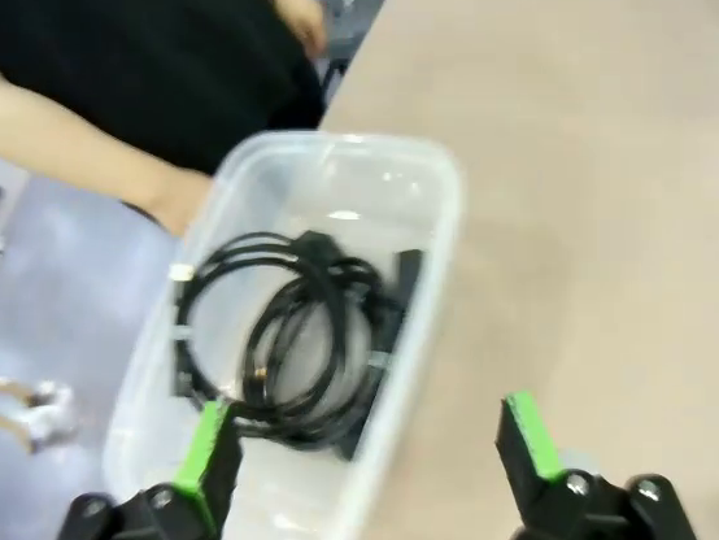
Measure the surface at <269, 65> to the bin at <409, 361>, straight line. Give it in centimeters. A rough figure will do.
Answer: 48 centimeters
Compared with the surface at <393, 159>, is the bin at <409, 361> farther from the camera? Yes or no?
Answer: no
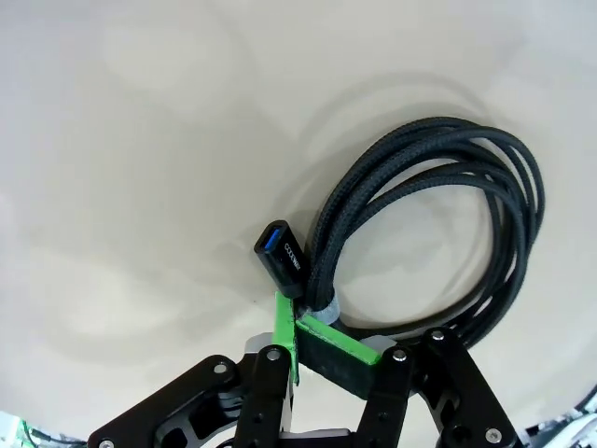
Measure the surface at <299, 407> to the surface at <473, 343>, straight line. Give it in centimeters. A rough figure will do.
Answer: 12 centimeters
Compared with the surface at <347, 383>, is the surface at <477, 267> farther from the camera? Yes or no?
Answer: yes
